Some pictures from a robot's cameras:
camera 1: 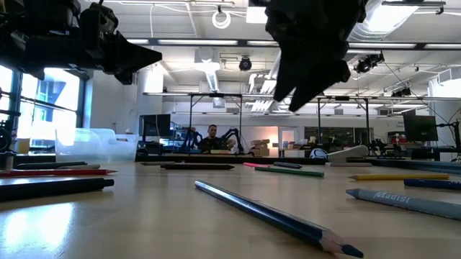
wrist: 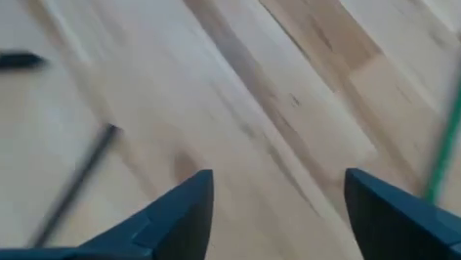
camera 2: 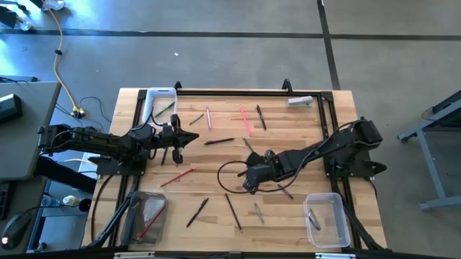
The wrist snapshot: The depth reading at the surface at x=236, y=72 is 8 in.
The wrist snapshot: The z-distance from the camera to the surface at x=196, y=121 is 8 in.
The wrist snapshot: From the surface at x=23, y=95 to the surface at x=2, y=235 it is 4 in.
